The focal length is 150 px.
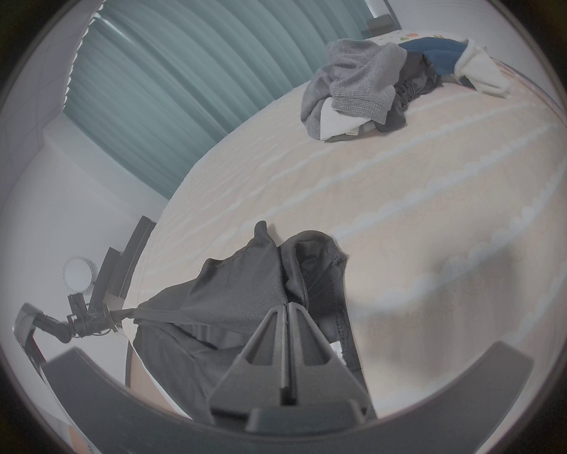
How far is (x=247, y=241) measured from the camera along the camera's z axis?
0.731 ft

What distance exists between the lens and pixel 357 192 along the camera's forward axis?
16.3cm

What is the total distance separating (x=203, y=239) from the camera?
1.048 ft

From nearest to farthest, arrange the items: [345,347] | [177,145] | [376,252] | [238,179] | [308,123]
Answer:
1. [345,347]
2. [376,252]
3. [308,123]
4. [238,179]
5. [177,145]

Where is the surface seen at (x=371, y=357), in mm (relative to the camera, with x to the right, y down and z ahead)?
(65, 96, 82)

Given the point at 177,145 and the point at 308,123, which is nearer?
the point at 308,123

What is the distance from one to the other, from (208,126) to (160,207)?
160.4 centimetres

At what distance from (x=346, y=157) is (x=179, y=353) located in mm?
390

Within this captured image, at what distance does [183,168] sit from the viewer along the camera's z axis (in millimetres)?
1656

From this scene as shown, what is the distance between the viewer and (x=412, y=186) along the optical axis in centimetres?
12.7

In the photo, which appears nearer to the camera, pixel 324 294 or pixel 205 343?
pixel 324 294

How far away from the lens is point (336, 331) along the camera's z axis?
0.106 metres

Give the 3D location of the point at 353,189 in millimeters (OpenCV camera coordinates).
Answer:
(83, -44, 168)

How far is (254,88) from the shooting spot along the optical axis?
0.965 m

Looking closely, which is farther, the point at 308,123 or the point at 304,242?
the point at 308,123

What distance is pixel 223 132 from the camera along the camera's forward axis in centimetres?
130.2

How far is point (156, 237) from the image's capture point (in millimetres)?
703

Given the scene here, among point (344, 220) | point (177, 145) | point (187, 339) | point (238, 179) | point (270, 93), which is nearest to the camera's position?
point (344, 220)

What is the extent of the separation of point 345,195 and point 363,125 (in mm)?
132

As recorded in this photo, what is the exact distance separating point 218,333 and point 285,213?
0.180 meters

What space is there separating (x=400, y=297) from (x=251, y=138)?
65.7cm

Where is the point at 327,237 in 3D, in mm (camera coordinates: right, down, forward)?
(43, 10, 145)

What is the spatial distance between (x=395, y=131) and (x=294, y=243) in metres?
0.222
